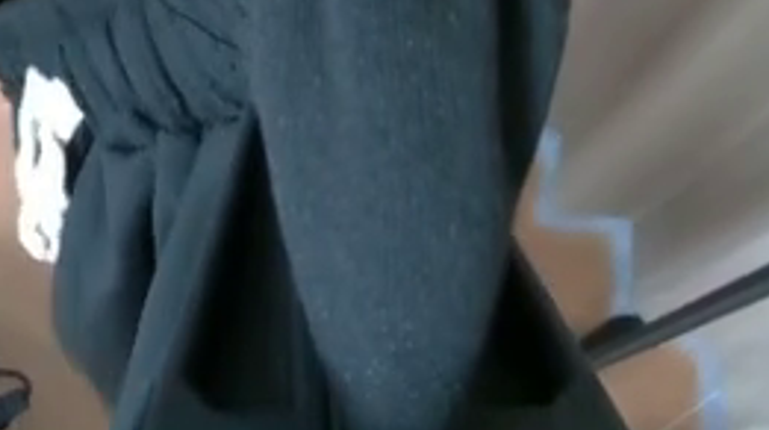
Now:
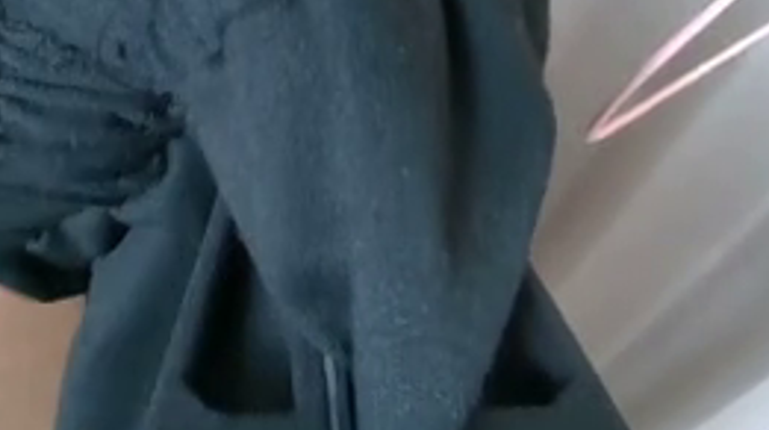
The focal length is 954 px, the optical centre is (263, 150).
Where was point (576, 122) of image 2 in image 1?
out of view
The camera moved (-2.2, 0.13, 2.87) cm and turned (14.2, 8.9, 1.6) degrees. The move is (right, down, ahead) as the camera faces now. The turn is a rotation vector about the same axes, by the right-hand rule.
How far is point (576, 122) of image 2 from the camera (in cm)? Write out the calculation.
Same point in image 1: out of view, so can't triangulate
Estimated depth ≈ 94.1 cm
